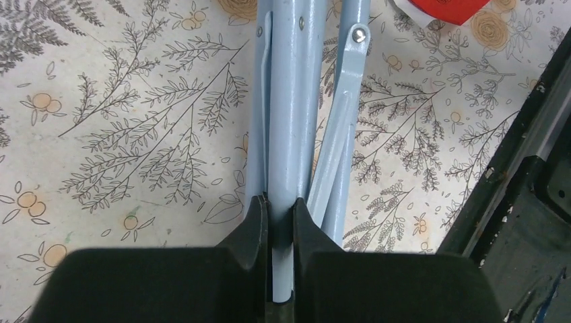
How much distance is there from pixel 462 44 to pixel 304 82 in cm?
20.7

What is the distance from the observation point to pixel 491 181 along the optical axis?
24.4cm

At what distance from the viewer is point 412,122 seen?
8.94 inches

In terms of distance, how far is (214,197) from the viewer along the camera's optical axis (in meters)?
0.188

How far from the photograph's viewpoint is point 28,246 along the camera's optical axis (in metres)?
0.164

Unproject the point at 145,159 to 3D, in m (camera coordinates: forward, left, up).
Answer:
(0.184, 0.090, 0.004)

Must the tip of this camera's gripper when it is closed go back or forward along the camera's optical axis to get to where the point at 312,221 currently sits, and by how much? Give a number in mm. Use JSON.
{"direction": "back", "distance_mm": 43}

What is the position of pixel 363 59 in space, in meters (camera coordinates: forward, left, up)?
(0.126, -0.034, 0.046)

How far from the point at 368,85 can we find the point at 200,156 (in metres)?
0.137

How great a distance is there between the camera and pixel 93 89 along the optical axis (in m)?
0.185

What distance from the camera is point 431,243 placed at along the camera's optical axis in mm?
214

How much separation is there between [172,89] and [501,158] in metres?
0.271

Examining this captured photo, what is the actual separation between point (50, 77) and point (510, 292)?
356mm

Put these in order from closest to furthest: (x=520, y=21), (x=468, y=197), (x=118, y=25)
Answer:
(x=118, y=25), (x=468, y=197), (x=520, y=21)

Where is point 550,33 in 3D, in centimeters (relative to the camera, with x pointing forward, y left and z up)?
(27.4, -25.1, 12.5)

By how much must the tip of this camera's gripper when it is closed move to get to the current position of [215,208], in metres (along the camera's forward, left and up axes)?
(0.038, 0.044, -0.010)

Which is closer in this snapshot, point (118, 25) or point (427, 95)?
point (118, 25)

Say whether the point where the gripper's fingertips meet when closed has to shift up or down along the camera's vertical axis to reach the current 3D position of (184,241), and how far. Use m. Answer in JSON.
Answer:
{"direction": "down", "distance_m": 0.029}

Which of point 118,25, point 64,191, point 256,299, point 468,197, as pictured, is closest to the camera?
point 256,299

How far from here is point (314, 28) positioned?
12.2cm

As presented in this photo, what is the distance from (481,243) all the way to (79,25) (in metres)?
0.329

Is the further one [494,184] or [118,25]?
[494,184]

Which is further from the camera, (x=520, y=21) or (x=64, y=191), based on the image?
(x=520, y=21)

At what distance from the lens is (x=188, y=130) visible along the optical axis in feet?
0.630

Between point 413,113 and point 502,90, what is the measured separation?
0.095 meters

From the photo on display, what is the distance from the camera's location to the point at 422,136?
0.227 meters

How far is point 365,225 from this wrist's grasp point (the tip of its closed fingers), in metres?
0.084
